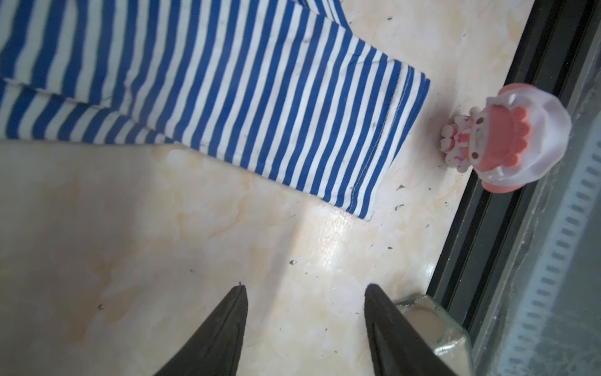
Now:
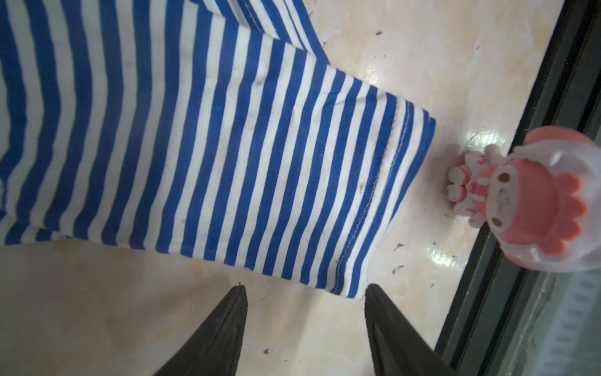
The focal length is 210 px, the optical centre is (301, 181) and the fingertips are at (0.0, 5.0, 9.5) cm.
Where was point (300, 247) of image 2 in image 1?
[325, 171]
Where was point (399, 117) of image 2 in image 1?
[403, 74]
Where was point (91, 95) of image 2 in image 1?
[195, 42]
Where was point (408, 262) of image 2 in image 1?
[408, 202]
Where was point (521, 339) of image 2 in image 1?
[504, 285]
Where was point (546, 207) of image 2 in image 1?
[506, 134]
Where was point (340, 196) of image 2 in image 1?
[357, 131]
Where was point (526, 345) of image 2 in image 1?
[509, 290]
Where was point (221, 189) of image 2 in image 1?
[274, 116]
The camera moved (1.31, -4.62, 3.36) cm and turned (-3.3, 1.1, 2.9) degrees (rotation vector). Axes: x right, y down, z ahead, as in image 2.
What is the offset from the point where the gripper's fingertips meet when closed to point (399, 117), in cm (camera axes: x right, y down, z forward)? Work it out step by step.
Same point in image 1: (403, 74)
Lens distortion: small, but non-square pixels can throw off triangulation
Estimated depth ~ 10.8 cm
Right of the camera ~ 5.0 cm
Down from the camera ~ -3.1 cm
From the fingertips = (right, down, depth) - fingertips = (5.0, -3.1, 10.8) - (0.0, 5.0, 9.5) = (5.0, -8.1, 1.3) cm
If I closed now, would that point be between the fingertips? no
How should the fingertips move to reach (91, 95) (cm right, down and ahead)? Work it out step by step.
Same point in image 1: (195, 42)
Lens distortion: small
Corrected for the turn = (195, 42) rotated by (3.3, -1.1, -2.9) degrees = (178, 28)
Shift in x = 178 - 91 = 87 px
Pixels from centre = 178 - 301 = -123 px
Depth = (focal length * move right - pixels from centre * move ahead) / shift = (210 * 1.31 - (-123) * 3.36) / 87 = (275.1 - (-413.28)) / 87 = 688.38 / 87 = 7.9 cm
Right of the camera ~ -7.9 cm
Down from the camera ~ -3.0 cm
From the fingertips = (right, down, depth) - fingertips = (-7.9, -3.0, 7.9) - (0.0, 5.0, 9.5) = (-7.9, -8.0, -1.6) cm
If I closed now, would that point be between the fingertips? no
